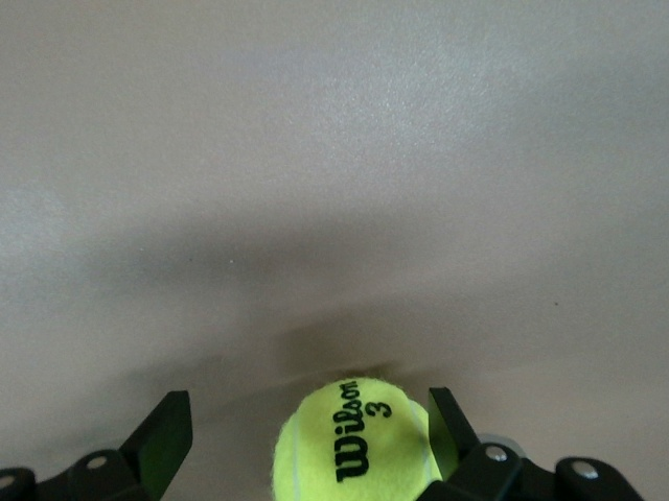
Estimate the camera's range to the nearer-to-base tennis ball @ (349, 444). Give it in centimeters. Reply in plain English.
=> It's about 13.1 centimeters away.
camera to pixel (446, 383) distance pls
Give it in centimeters. Reply in plain English.
=> 18.5 centimeters from the camera.
From the camera, how far is pixel (29, 211) in centimeters? Reply in plain English.
=> 16.9 centimeters from the camera.
How far away does pixel (434, 341) sit from the point where this was shot in centimeters? Reply in plain English.
=> It's about 18.1 centimeters away.
Work out how far pixel (148, 196) is from the camera's viewpoint. Give it in centimeters. Reply in plain English.
=> 16.8 centimeters from the camera.
depth of pixel (490, 65)
Give it in centimeters. Reply in plain English.
=> The depth is 16.0 centimeters.
what depth is pixel (530, 198) at
Give it in centimeters. Reply in plain English.
=> It's 17.0 centimeters away.
How much distance lies between pixel (320, 279) and pixel (434, 341), point to point in centimeters? Reply in plain English.
=> Roughly 5.9 centimeters.
